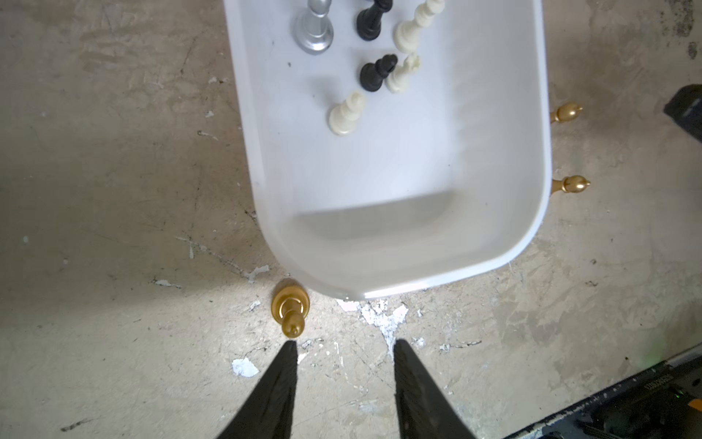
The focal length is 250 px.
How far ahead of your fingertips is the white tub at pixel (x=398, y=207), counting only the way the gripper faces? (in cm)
10.7 cm along the approach axis.

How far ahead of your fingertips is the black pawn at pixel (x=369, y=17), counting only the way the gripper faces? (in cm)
13.7 cm along the approach axis.

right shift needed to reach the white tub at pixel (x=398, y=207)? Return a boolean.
true

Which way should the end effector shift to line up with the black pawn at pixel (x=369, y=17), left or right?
Hmm, right.

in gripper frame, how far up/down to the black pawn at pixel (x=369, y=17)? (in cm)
Go 12.4 cm up.

